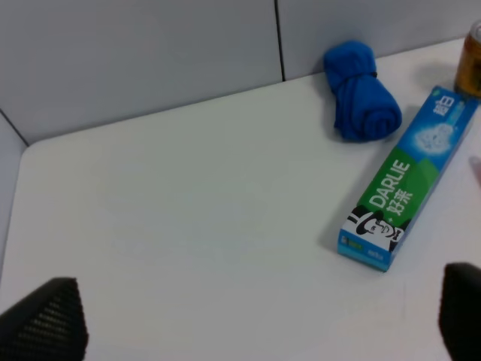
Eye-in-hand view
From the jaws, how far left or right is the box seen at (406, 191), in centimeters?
16.8cm right

